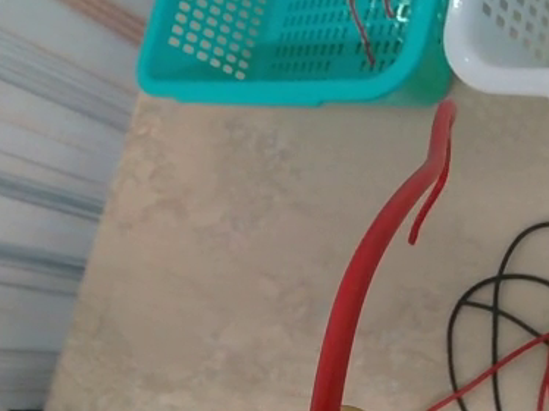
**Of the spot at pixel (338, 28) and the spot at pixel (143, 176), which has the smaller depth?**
the spot at pixel (338, 28)

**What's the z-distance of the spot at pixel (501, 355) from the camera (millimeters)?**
345mm

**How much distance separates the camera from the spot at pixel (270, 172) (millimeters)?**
508mm

